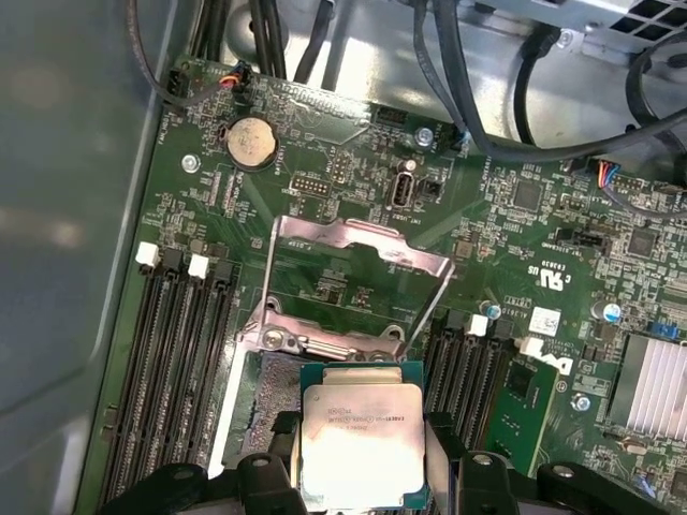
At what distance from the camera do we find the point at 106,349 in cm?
18.0

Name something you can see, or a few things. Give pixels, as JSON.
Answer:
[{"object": "cpu cover", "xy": [365, 241]}]

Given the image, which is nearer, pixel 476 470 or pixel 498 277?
pixel 476 470

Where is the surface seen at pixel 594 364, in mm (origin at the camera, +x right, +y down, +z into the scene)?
(117, 47, 195)

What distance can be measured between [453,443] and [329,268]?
0.289 ft

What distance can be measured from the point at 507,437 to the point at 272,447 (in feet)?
0.34

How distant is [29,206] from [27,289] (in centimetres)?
2.5

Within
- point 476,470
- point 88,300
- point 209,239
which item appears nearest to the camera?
point 476,470

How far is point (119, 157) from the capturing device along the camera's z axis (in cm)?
15.9

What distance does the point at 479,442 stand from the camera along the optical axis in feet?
0.62

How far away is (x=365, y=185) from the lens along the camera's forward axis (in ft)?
0.61

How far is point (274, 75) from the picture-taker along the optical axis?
0.19 meters

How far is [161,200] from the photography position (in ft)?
0.59

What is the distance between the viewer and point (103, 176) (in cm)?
15.1

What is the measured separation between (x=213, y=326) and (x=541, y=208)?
153 millimetres

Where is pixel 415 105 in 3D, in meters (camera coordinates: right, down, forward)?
(0.035, -0.073, 0.198)

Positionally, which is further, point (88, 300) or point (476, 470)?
point (88, 300)

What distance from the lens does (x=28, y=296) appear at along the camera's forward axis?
0.409ft
